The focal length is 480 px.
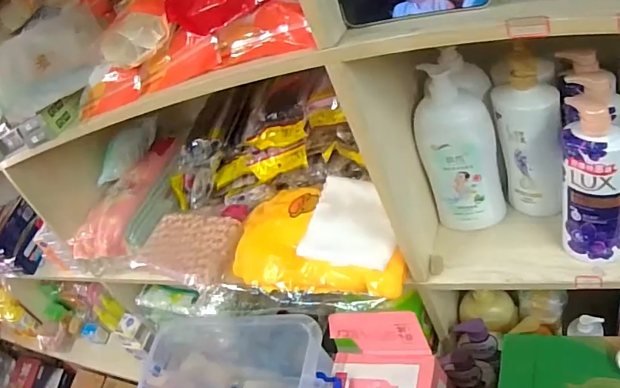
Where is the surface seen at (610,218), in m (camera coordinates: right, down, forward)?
(0.374, 0.024, 0.511)

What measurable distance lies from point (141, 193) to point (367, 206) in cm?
53.1

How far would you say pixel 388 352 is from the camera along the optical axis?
0.650 metres

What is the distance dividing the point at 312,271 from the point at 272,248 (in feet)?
0.254

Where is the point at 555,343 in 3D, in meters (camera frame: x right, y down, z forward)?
(0.296, 0.181, 0.502)

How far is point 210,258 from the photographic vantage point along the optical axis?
0.854m

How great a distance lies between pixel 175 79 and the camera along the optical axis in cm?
57.8

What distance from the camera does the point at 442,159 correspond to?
2.050 feet

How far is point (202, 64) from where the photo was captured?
0.547m

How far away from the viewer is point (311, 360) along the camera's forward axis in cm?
68.0

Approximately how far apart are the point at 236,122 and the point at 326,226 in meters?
0.303

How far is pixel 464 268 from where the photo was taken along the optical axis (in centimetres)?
64.4

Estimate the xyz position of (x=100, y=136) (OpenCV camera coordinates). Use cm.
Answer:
(-47.1, -13.5, 97.8)

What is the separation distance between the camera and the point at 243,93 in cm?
93.3

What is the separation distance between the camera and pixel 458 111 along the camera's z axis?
58.9 centimetres
